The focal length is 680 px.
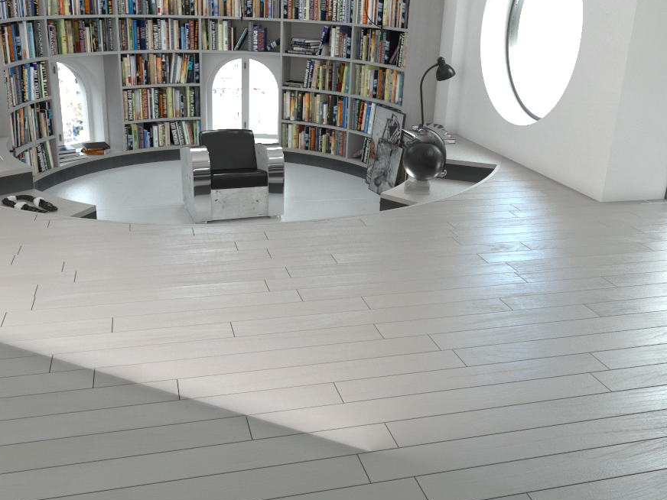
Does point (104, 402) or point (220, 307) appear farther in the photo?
point (220, 307)

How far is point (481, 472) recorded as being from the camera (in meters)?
2.03

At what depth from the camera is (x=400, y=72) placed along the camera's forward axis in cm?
688

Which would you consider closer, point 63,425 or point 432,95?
point 63,425

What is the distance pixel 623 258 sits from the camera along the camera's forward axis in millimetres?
3704

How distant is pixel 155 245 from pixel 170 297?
657 millimetres

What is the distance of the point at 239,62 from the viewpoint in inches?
1236

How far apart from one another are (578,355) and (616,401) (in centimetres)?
31

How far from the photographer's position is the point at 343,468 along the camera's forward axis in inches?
79.5

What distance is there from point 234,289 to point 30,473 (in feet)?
4.38

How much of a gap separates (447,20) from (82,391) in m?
5.27

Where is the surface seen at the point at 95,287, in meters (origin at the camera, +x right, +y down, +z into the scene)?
(-1.08, 0.17, 3.07)

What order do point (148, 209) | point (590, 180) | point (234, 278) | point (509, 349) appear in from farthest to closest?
point (148, 209) > point (590, 180) > point (234, 278) > point (509, 349)

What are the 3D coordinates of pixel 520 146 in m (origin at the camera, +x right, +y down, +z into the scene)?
(1.54, -0.86, 5.60)

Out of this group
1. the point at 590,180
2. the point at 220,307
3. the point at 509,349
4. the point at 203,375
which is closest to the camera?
the point at 203,375

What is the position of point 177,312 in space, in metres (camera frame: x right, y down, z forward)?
(-0.67, 0.26, 2.89)

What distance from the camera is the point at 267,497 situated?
1.89m

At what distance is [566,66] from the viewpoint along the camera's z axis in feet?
71.0

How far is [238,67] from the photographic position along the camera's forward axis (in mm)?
31452

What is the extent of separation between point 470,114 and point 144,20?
3.74 m

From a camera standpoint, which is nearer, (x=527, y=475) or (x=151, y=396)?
(x=527, y=475)

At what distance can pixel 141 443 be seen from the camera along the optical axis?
208 centimetres

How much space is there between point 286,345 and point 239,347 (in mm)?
184
